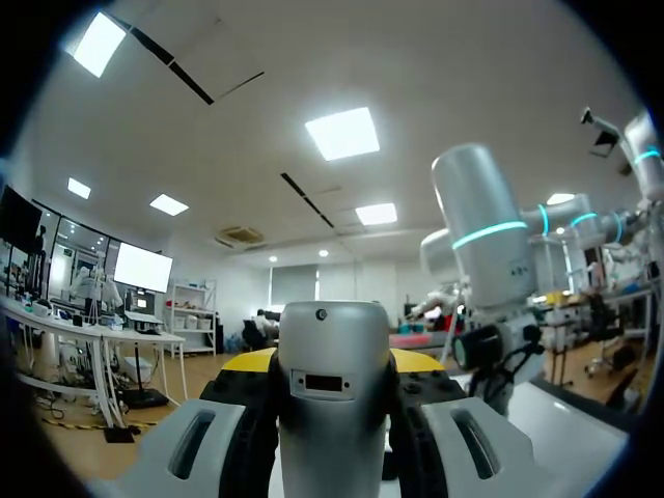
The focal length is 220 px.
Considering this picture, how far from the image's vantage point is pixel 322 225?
156.24 inches

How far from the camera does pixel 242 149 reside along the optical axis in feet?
6.648

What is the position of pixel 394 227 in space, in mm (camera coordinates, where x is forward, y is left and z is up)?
(4053, -1089, 553)

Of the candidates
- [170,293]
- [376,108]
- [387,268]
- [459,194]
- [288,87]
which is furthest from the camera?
[387,268]

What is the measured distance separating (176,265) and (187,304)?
34.67 inches

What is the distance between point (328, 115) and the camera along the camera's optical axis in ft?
5.348

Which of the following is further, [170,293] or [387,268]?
[387,268]

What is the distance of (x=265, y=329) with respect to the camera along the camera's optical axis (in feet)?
16.671

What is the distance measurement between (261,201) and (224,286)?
112.91 inches

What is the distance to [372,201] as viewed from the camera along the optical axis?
3.195 meters

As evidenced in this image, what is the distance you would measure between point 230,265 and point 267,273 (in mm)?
1181

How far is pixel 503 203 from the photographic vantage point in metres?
0.180

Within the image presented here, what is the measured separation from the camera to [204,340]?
407.3 centimetres

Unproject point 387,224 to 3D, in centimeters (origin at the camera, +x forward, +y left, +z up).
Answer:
(397.1, -92.8, 59.7)

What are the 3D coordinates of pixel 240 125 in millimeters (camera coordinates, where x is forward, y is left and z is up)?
(1688, 934, 1269)

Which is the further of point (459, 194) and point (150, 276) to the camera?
point (150, 276)

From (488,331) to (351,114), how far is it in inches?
76.32

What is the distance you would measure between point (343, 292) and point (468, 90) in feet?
15.385

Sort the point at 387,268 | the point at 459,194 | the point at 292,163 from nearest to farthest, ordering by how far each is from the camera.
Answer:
the point at 459,194
the point at 292,163
the point at 387,268

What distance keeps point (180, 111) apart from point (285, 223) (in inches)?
105.86

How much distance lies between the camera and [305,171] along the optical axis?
2499mm

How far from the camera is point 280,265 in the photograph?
5.691m
